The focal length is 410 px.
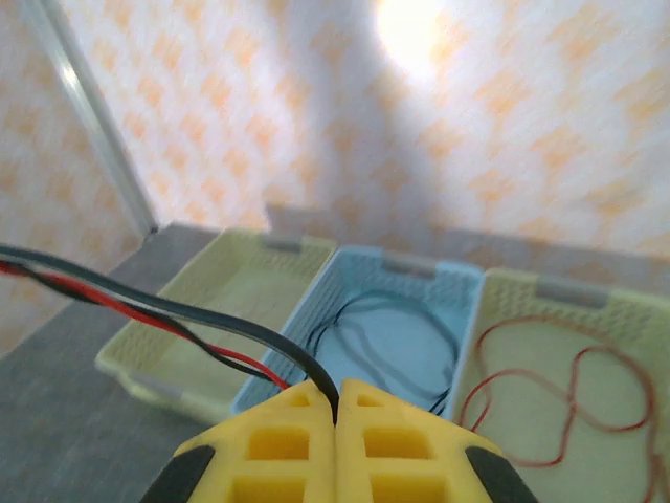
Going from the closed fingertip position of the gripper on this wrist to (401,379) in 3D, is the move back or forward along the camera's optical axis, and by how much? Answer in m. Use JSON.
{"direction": "forward", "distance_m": 0.415}

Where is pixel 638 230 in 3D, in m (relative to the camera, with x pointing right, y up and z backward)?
(0.371, 0.022, -0.503)

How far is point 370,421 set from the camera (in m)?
0.072

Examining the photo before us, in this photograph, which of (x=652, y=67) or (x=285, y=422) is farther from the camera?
(x=652, y=67)

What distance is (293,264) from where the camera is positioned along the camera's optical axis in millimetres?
673

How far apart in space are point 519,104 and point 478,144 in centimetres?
6.7

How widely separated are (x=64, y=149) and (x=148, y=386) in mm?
527

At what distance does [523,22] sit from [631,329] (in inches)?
14.82

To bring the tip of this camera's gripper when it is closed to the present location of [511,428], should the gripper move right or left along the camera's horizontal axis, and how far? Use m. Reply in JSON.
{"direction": "right", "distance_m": 0.188}

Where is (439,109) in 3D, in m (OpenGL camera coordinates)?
(0.127, 0.176, -0.518)

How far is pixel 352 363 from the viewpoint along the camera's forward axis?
538mm

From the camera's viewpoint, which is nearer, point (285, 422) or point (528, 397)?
point (285, 422)

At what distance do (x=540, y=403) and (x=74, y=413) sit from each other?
23.00 inches

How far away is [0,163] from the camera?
2.158 feet

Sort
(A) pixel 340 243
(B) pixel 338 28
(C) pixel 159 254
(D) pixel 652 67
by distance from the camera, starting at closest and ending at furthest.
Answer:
1. (D) pixel 652 67
2. (B) pixel 338 28
3. (A) pixel 340 243
4. (C) pixel 159 254

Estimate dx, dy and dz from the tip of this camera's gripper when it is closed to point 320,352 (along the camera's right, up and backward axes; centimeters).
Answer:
(-2.5, -10.7, -46.4)

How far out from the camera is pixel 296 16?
0.521 meters

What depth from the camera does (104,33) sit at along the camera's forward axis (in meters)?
0.665

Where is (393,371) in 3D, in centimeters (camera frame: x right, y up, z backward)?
(6.8, -15.7, -51.9)

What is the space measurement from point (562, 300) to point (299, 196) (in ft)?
1.397

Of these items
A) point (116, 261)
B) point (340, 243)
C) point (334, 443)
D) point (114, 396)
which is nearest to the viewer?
point (334, 443)

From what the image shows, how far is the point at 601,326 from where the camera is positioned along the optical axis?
0.504 metres

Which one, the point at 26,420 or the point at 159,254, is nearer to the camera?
the point at 26,420

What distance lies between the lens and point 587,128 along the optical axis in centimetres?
46.0

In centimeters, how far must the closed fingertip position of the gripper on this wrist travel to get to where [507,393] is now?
45.2

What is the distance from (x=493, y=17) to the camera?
0.435m

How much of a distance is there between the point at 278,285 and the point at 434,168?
1.020 feet
